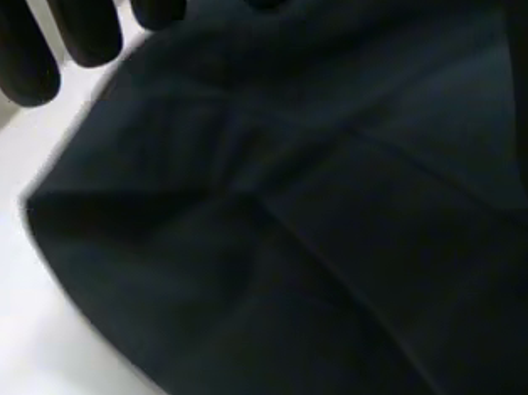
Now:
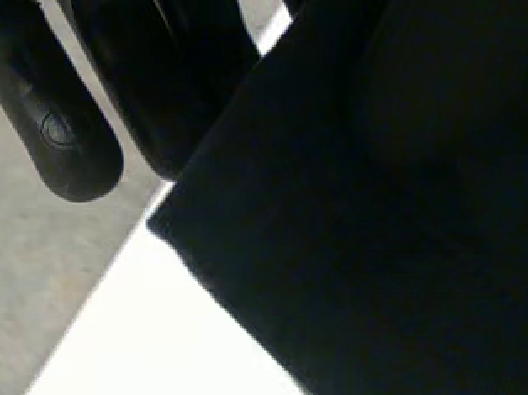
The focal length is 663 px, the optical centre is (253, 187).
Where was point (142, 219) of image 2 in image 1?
out of view
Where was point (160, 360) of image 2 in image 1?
out of view
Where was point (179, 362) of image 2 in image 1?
out of view
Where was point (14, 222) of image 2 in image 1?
out of view
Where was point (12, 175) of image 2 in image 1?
out of view
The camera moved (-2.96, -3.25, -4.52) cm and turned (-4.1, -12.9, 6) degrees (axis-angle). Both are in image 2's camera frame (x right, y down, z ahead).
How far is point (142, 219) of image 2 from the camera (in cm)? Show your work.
Same point in image 1: out of view, so can't triangulate
Depth ≈ 61.4 cm
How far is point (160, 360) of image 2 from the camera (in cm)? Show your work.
Same point in image 1: out of view, so can't triangulate
Depth ≈ 39.8 cm
